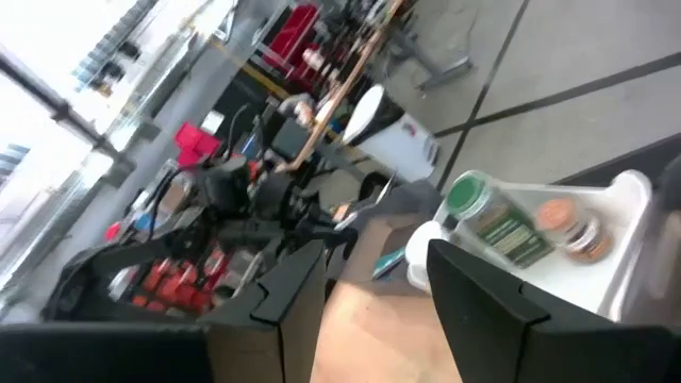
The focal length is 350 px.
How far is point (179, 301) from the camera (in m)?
2.387
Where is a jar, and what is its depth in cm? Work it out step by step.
Position in the image: (572, 228)
Opposite edges: (546, 201), (602, 256)
Size in the image = sqrt((602 - 546)^2 + (256 - 201)^2) = 78 px
Real size ≈ 6.4 cm
Distance = focal length * real size / size in the image = 350 * 6.4 / 78 = 28.7 cm
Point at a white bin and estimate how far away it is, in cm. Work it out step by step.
Position in the image: (384, 131)
Opposite edges: (355, 109), (434, 158)
Size in the image = sqrt((434 - 355)^2 + (158 - 109)^2) = 93 px
Real size ≈ 63.1 cm
Distance = focal length * real size / size in the image = 350 * 63.1 / 93 = 237.5 cm
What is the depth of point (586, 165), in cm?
138.3
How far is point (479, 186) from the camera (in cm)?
30.7
